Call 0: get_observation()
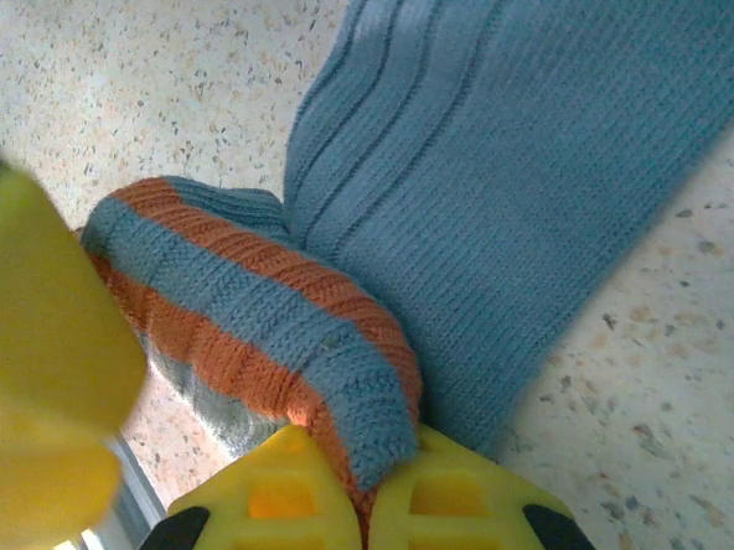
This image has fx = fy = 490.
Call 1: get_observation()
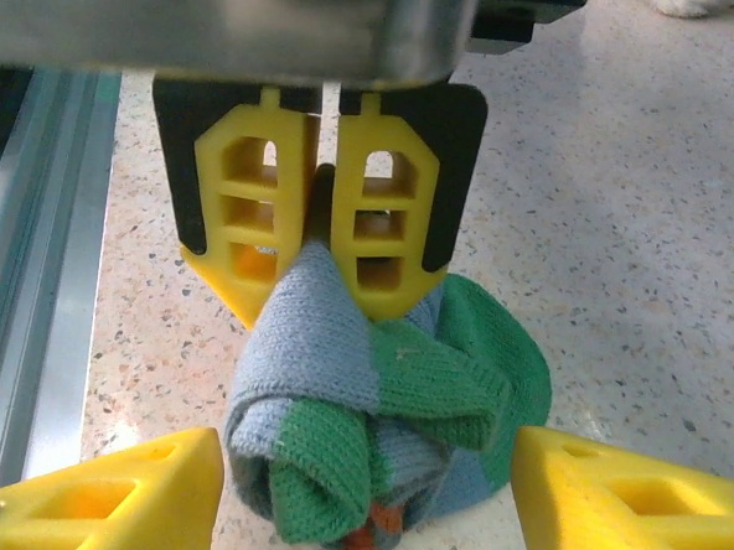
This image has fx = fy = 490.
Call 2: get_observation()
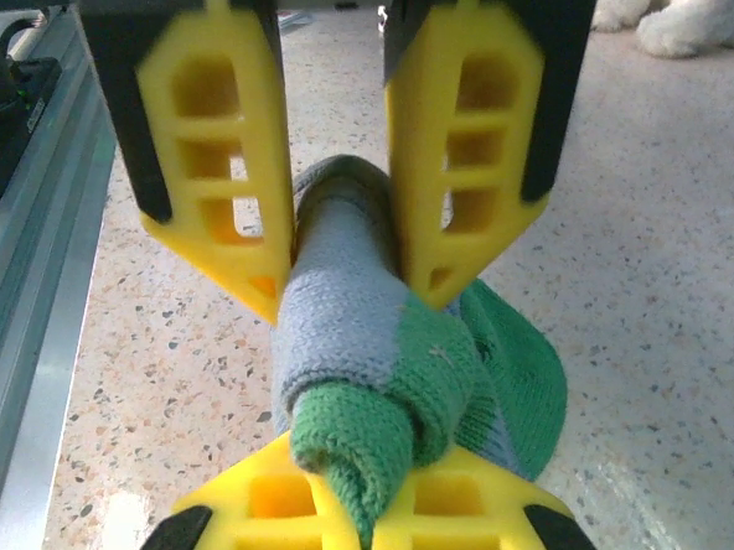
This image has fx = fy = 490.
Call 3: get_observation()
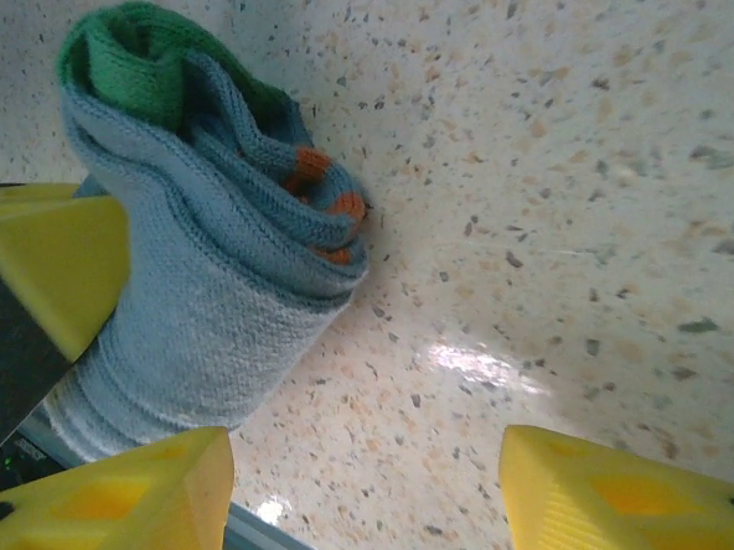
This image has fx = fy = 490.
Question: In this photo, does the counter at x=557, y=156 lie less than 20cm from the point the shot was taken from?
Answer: yes

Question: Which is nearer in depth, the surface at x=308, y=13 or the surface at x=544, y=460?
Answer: That's the surface at x=544, y=460.

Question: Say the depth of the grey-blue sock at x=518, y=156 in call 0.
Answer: It's about 9.6cm away.

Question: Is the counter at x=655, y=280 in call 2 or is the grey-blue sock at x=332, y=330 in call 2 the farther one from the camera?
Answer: The counter lies farther out.

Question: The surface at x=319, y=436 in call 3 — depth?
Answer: Roughly 15.2cm from the viewpoint.

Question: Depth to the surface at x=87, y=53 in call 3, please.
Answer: The surface at x=87, y=53 in call 3 sits about 9.1cm away.

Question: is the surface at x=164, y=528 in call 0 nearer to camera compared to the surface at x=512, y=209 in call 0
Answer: yes

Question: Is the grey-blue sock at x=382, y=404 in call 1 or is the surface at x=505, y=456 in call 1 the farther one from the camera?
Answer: Probably the surface at x=505, y=456 in call 1.

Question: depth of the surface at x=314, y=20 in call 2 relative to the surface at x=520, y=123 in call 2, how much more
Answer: Something like 38.1cm.

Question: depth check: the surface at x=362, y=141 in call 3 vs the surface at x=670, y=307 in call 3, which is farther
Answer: The surface at x=362, y=141 in call 3 is deeper.

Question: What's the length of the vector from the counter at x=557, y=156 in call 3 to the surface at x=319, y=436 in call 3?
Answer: Around 10.7cm, point to point.

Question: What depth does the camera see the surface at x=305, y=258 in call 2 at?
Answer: Estimated at 8.9cm.

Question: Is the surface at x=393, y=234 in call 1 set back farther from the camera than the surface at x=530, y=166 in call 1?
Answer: no

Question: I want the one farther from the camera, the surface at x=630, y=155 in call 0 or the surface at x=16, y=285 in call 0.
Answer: Probably the surface at x=630, y=155 in call 0.

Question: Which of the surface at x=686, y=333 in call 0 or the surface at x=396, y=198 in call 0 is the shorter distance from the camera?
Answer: Looks like the surface at x=686, y=333 in call 0.

